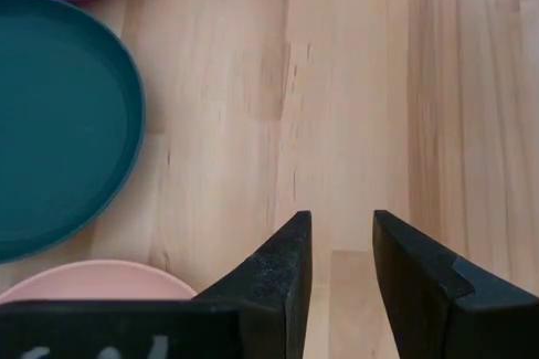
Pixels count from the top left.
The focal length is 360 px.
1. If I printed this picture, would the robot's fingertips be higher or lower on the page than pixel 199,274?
higher
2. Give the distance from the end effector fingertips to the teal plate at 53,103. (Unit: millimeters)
274
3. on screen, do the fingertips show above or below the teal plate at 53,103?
below
